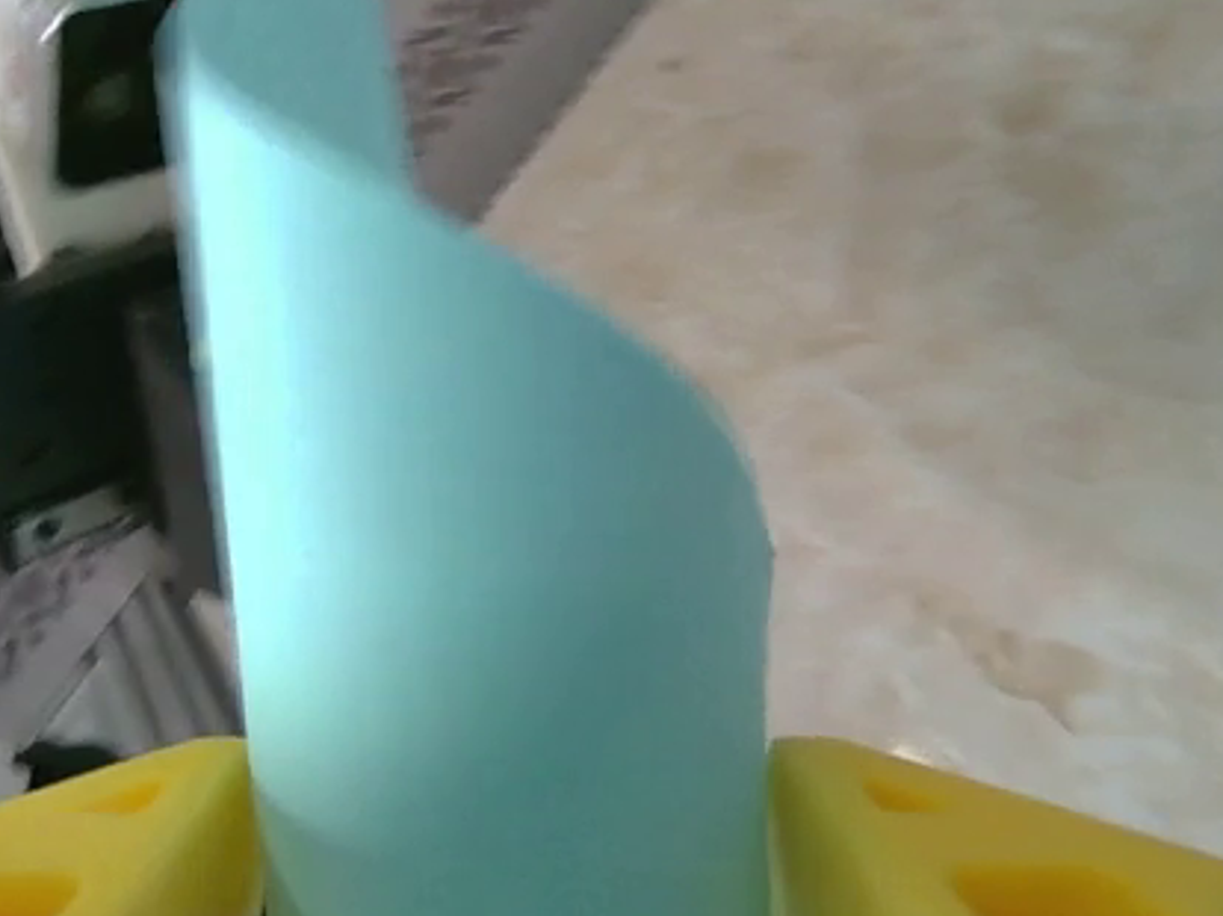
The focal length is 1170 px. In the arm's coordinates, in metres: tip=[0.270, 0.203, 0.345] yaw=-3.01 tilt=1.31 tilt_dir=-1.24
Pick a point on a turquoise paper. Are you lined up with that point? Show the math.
Turquoise paper: pixel (497, 548)
Spot straight below the gripper: (517, 791)
Gap right in the picture ~ 0.018 m
Gap up in the picture ~ 0.000 m
Picture right, in the arm's axes = (cos(yaw), sin(yaw)) = (cos(-3.01), sin(-3.01)) = (-0.991, -0.131)
Picture up, in the arm's axes = (-sin(yaw), cos(yaw)) = (0.131, -0.991)
Move = gap right * picture right + gap up * picture up = 0.018 * (-0.991, -0.131) + 0.000 * (0.131, -0.991) = (-0.018, -0.002) m
Goal = tip + move = (0.270, 0.203) + (-0.018, -0.002) = (0.252, 0.201) m
Length of the move = sqrt((-0.018)**2 + (-0.002)**2) = 0.018 m
Lined up (within 0.02 m)? 0.018 < 0.02, so yes
